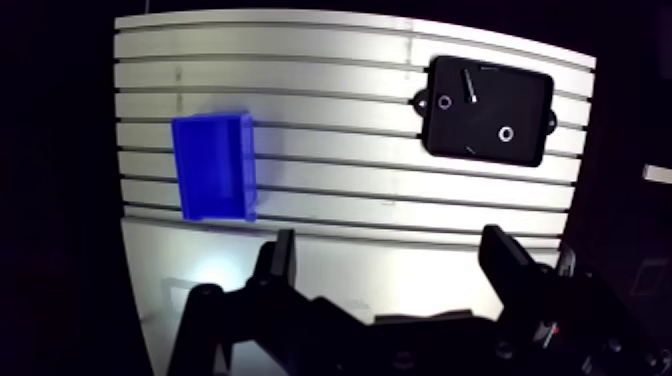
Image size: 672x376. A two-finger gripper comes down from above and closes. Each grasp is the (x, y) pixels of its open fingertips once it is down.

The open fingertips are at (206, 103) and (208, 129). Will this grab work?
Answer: Yes

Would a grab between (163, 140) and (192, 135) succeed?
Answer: No

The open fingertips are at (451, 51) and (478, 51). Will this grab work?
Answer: No

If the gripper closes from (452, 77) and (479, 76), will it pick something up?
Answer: Yes

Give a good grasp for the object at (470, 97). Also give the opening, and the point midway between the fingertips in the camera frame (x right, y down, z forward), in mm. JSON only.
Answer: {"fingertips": [[456, 88], [479, 85]], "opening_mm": 37, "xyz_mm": [217, -156, 524]}

